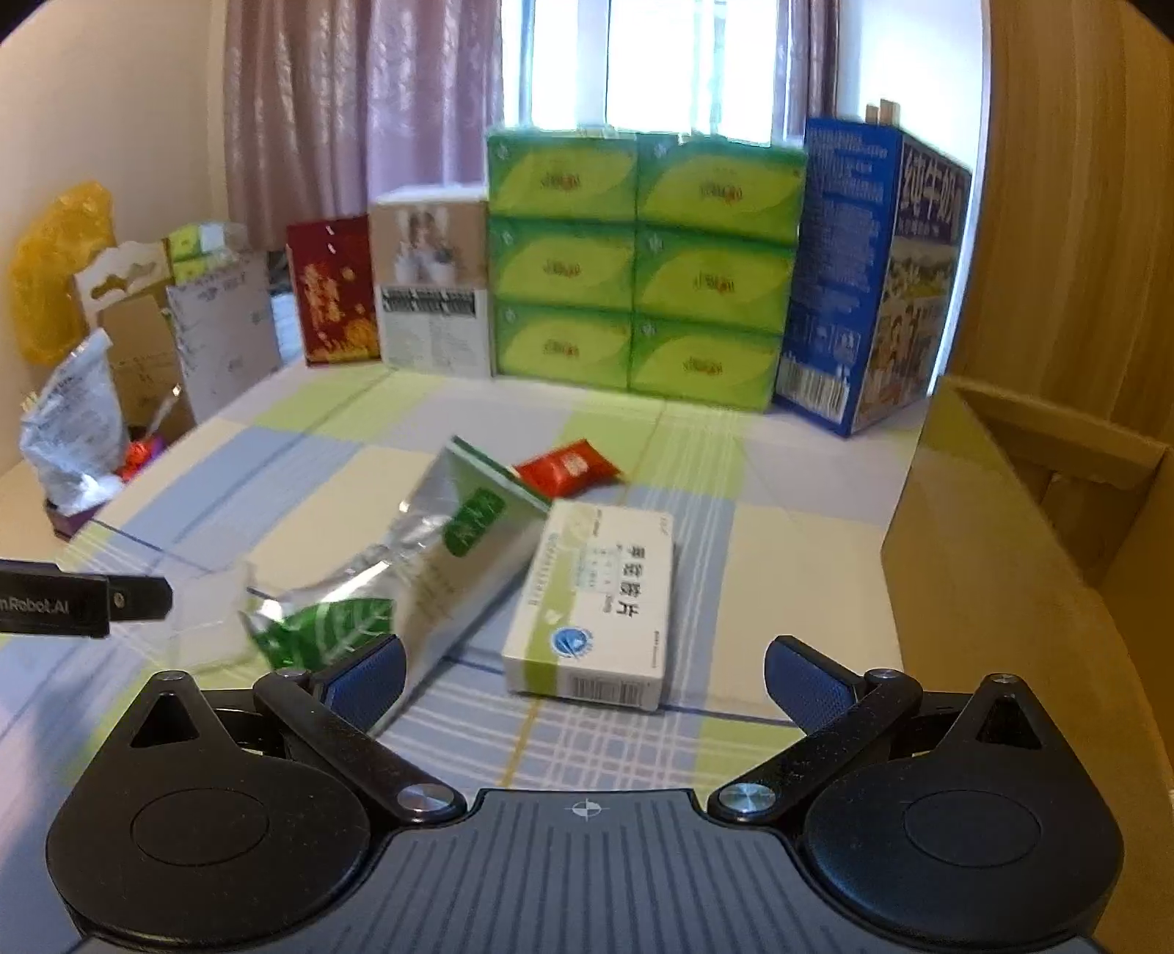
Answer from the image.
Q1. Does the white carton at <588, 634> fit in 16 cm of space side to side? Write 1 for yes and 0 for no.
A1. 1

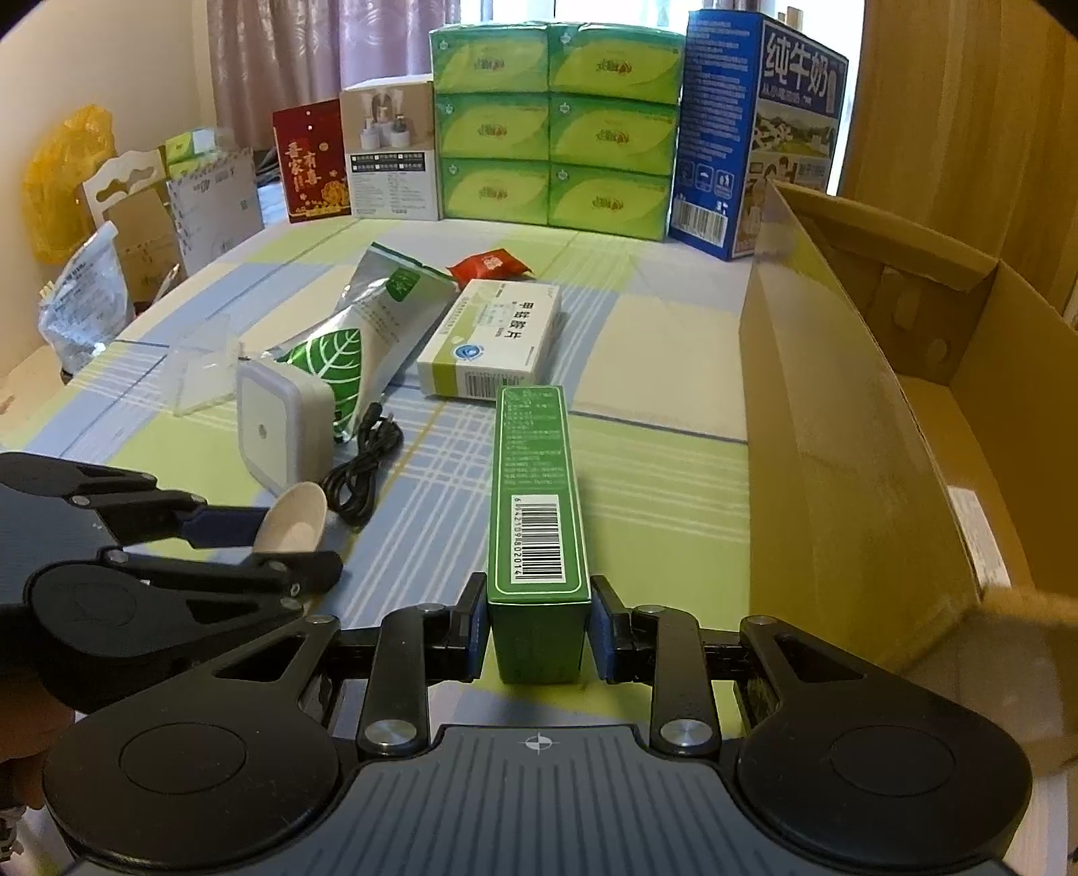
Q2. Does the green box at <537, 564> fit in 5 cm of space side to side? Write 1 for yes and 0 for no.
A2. 1

